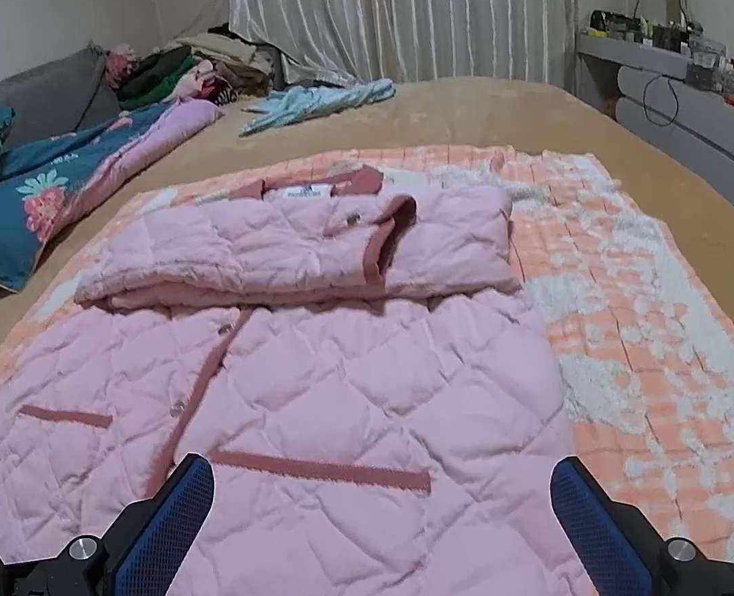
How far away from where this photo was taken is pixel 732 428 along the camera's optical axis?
0.222 m

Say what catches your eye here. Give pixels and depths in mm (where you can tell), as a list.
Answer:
- pink jacket (318, 416): 269 mm
- orange blanket (658, 334): 314 mm
- white neck label (306, 192)

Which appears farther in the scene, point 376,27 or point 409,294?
point 376,27

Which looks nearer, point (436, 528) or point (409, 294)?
point (436, 528)

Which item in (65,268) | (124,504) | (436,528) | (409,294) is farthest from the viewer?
(65,268)

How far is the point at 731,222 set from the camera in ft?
1.526

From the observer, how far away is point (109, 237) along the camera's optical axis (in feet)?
2.329

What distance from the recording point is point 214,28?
7.528 ft

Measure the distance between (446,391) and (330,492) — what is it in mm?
103

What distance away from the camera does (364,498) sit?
0.212 meters

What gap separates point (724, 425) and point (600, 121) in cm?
100.0

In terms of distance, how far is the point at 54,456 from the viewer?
24.8 cm

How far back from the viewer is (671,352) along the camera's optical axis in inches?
11.64

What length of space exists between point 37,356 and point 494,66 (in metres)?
2.862

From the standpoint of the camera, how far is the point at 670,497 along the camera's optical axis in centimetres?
19.8

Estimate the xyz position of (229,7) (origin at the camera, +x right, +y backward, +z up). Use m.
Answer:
(-0.936, -2.212, 1.996)

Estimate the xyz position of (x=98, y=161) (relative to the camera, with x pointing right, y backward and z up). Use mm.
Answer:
(-710, -902, 382)

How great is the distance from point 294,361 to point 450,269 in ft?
0.511
